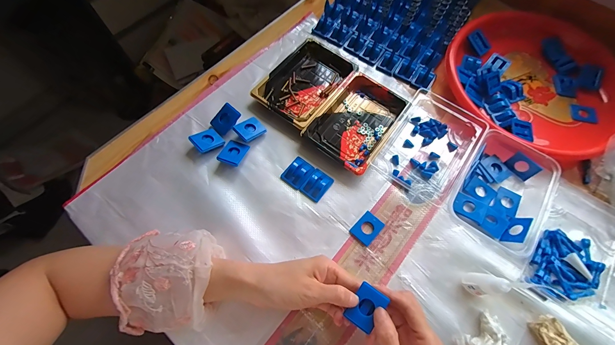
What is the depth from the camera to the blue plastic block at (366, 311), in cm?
30.3
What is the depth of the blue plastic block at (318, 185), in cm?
40.6
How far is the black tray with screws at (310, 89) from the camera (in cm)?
47.0
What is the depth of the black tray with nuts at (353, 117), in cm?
44.1
